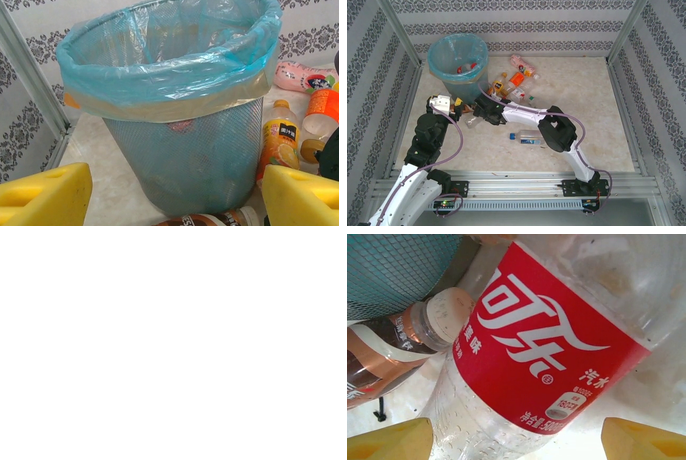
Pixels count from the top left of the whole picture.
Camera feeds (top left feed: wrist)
The brown bottle near (197,224) lies ahead of the gripper tips, along the gripper axis, by 131 mm.
Seen from the wrist camera, the brown bottle near (197,224) sits off the gripper axis vertically, at 220 mm down.
In the photo, the brown bottle near (197,224) is found to the right of the gripper.
